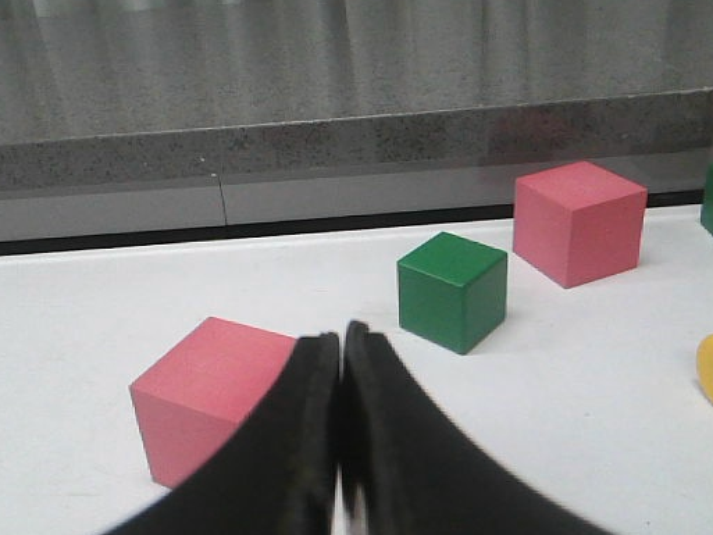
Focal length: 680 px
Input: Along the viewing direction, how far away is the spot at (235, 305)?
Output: 0.478 meters
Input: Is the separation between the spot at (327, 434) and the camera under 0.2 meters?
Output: Yes
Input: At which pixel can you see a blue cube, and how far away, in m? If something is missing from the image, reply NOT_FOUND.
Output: NOT_FOUND
